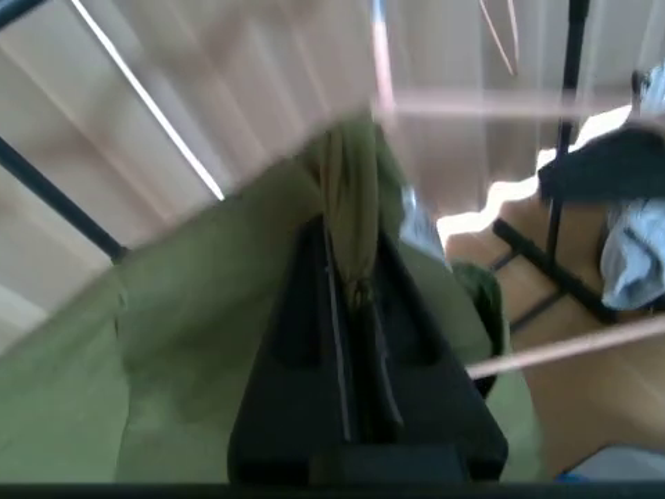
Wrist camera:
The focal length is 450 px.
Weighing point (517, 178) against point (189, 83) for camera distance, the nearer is point (189, 83).
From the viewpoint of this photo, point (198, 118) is 77.0 cm away.
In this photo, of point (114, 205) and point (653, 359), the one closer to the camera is point (114, 205).
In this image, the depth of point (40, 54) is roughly 61.2 cm.
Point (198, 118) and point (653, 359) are 115.1 cm apart.
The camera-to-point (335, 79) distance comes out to 88.1 cm.
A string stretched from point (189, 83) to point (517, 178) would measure 105.3 cm.
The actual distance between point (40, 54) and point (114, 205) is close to 28.5 cm.
